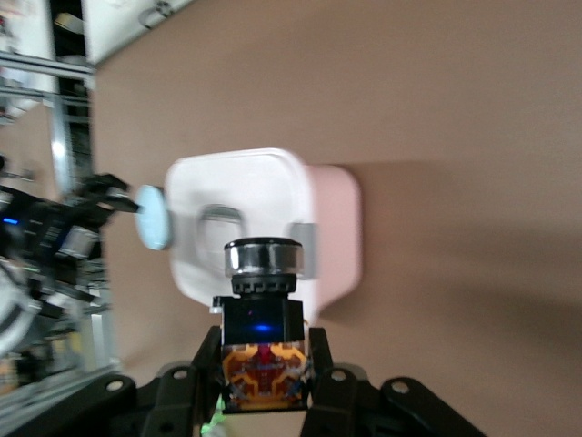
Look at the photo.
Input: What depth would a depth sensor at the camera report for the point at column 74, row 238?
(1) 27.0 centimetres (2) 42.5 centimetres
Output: 2
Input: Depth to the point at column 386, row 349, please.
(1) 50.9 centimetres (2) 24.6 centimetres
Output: 1
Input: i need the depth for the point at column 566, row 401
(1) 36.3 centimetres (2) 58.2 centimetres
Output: 1
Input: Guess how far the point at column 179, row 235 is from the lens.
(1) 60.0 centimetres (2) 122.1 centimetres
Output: 1
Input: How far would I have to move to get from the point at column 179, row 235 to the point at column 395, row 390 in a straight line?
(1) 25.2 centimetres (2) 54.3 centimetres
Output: 2
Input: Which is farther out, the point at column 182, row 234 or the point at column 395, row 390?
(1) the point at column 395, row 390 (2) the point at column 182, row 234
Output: 2
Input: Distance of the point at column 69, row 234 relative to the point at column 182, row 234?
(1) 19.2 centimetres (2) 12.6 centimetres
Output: 1
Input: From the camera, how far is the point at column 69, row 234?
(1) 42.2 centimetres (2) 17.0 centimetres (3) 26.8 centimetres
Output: 1
